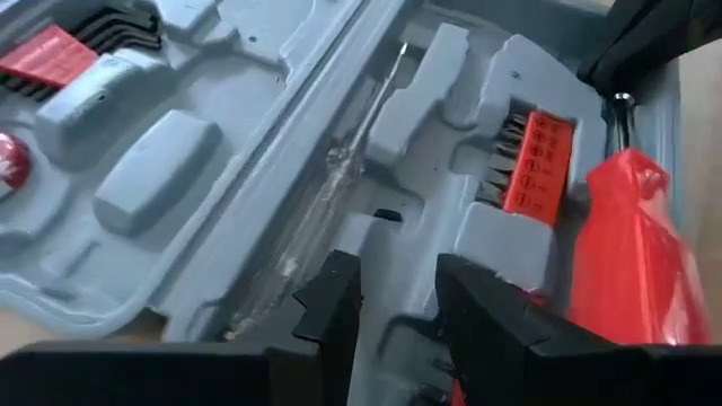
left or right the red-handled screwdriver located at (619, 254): Right
